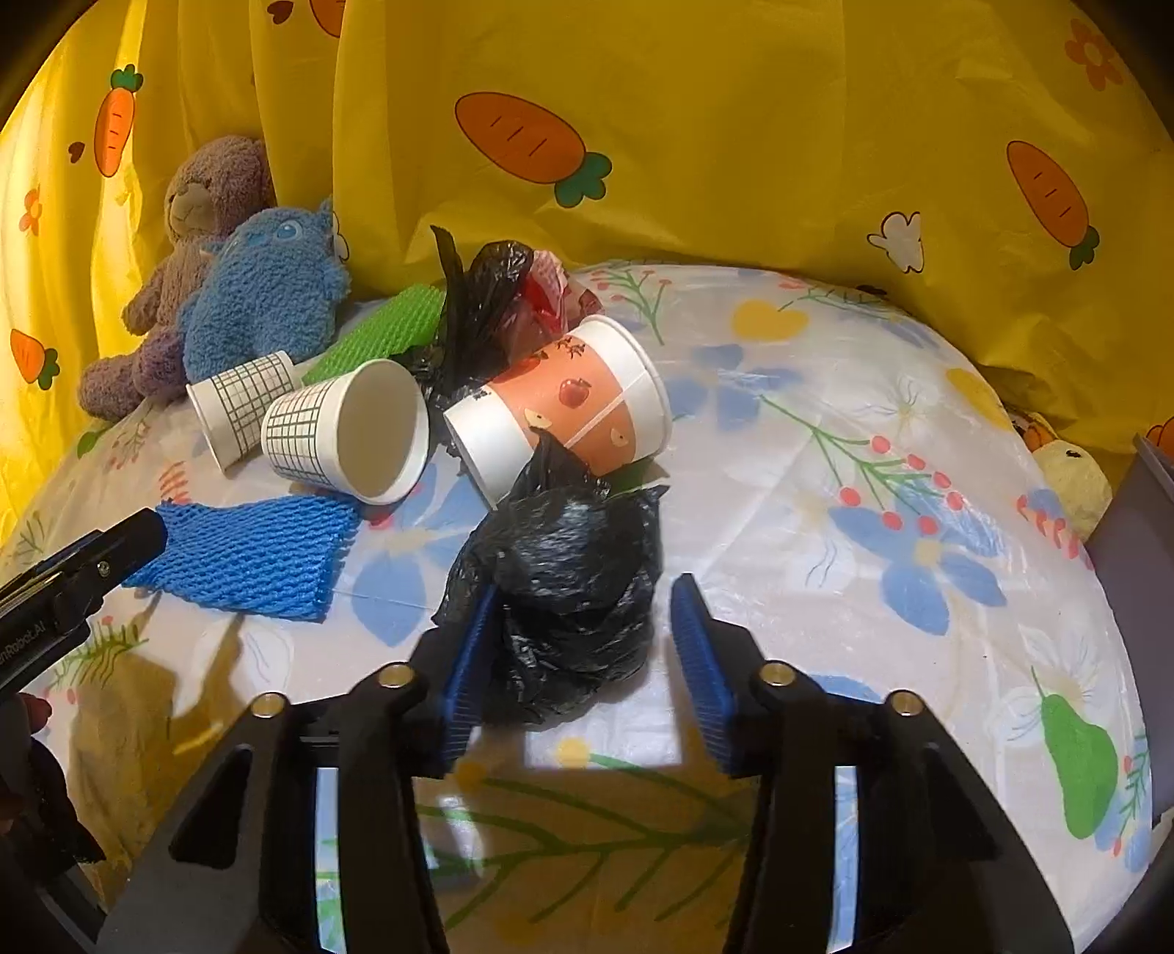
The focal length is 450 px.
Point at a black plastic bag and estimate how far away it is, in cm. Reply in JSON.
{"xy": [572, 558], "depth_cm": 11.1}
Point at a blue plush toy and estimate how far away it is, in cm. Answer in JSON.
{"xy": [275, 282], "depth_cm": 31.2}
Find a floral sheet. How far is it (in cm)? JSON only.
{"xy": [858, 505], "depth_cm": 19.1}
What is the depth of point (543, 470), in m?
0.145
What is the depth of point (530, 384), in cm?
17.5
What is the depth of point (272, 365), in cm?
24.5
